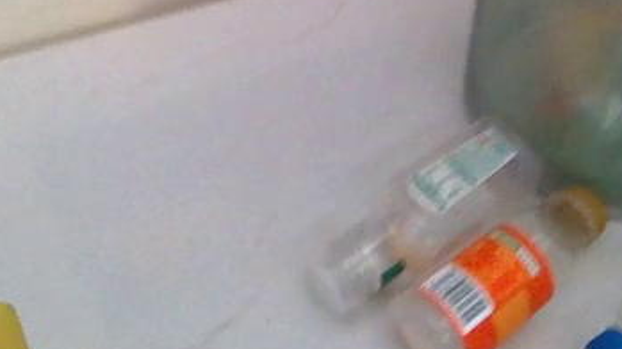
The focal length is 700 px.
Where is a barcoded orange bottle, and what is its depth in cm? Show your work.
Pixel: (496, 282)
Opposite edges: (474, 239), (535, 311)
Size in pixels = sqrt((535 - 474)^2 + (311 - 239)^2) = 94 px
True size: about 5.2 cm
Distance from the camera = focal length * true size / size in pixels = 700 * 5.2 / 94 = 38.7 cm
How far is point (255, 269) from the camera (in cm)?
45.0
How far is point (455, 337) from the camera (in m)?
0.370
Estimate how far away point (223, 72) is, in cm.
56.4
